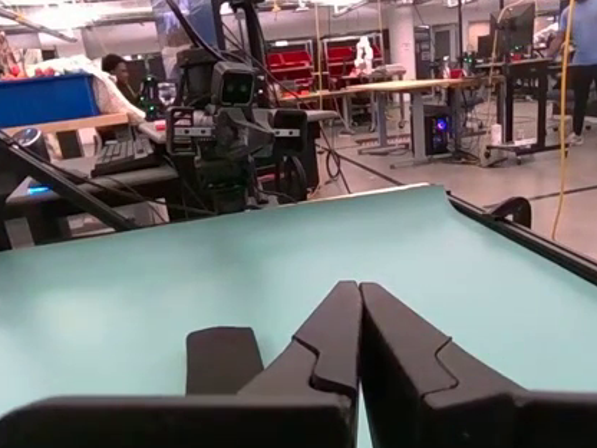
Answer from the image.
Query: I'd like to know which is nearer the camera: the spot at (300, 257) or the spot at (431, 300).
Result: the spot at (431, 300)
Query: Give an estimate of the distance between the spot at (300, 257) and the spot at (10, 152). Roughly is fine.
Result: 447 millimetres
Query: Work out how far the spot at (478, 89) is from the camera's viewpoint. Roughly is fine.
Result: 4111 millimetres
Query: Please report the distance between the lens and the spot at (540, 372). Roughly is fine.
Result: 340 millimetres
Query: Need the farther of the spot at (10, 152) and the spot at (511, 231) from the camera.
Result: the spot at (10, 152)
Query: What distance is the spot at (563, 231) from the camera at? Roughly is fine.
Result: 2466 millimetres
